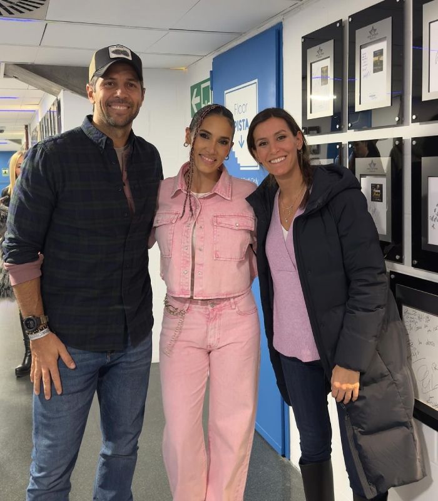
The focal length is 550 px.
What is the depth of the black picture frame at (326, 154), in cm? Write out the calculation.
Edge pixels: (309, 154), (340, 153)
Physical size ≈ 13.0 cm
Size in pixels = sqrt((340 - 309)^2 + (154 - 153)^2) = 31 px
Depth = focal length * physical size / size in pixels = 550 * 13.0 / 31 = 230.6 cm
